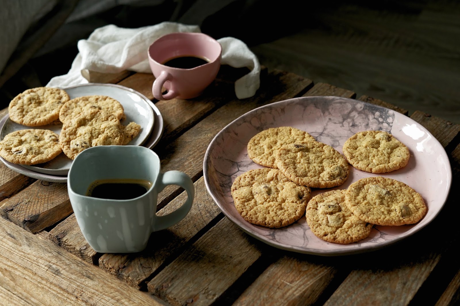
Estimate how far from the lens the white linen napkin is. 91.3 centimetres.
Estimate how far from the lens the pink marbled plate near column 331, row 133 is. 79.7 centimetres.
Estimate how far from the lens the mint green mug is. 65.7 centimetres.
Estimate how far from the lens the cookie with chocolate chunk near column 269, row 198 is. 69.3 centimetres.
Estimate how far from the lens the pink ceramic cup is. 83.3 centimetres.
Estimate how far from the lens the point at column 159, row 245 is. 67.6 centimetres.
Can you measure the mint green mug near column 122, row 186 to the cookie with chocolate chunk near column 269, row 198? 14.8 centimetres.
What's the range from the camera to the point at column 117, row 161? 66.1 centimetres.
